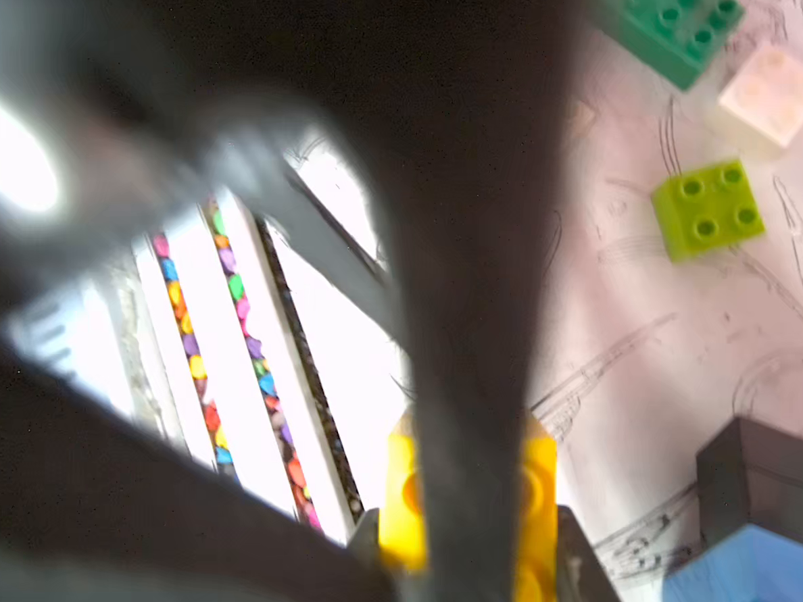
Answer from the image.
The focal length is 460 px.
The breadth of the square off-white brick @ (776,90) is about 3.2 cm.
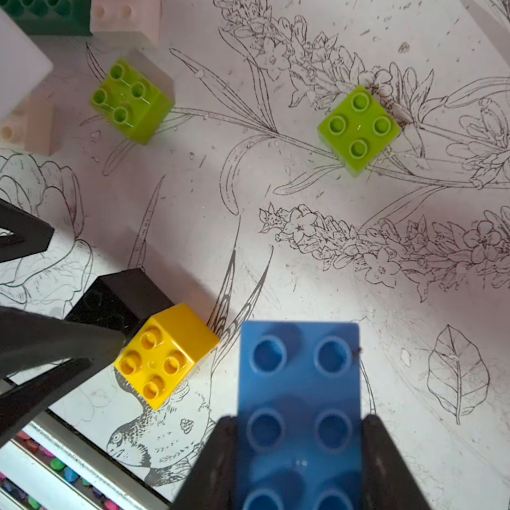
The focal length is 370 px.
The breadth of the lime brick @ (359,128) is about 3.2 cm.
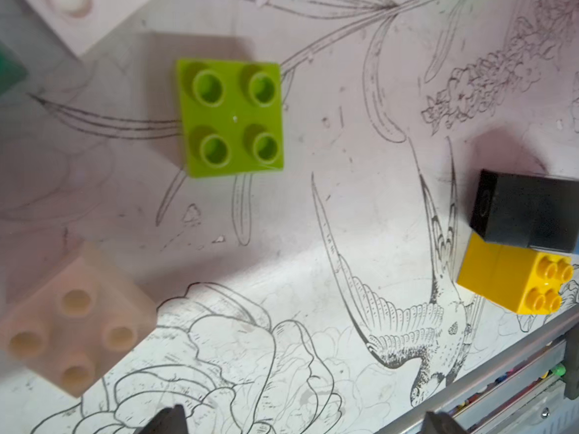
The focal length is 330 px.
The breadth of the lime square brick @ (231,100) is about 3.1 cm.
